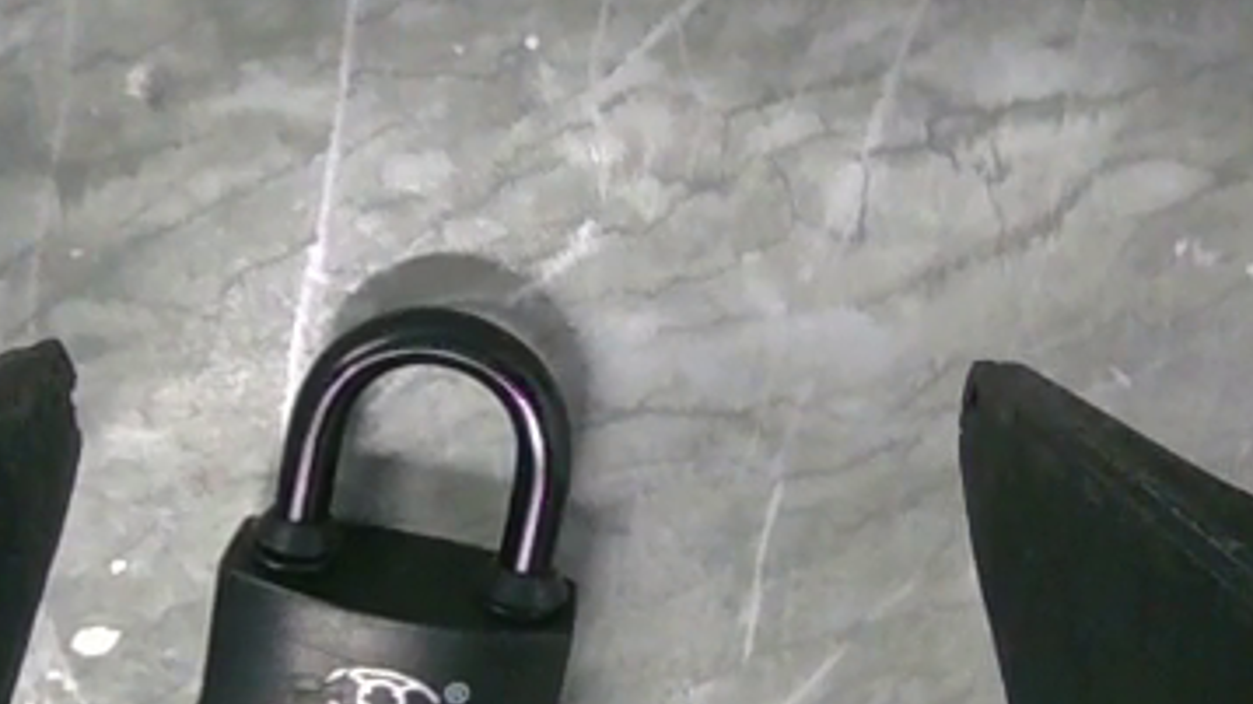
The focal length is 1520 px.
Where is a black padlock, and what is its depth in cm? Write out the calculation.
Pixel: (397, 660)
Edges: (223, 565), (571, 641)
Span in the image = sqrt((571 - 223)^2 + (641 - 565)^2) = 356 px
True span ≈ 5.1 cm
Distance = focal length * true span / span in the image = 1520 * 5.1 / 356 = 21.8 cm
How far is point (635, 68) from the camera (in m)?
0.213
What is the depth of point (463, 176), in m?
0.219
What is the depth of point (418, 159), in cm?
21.9
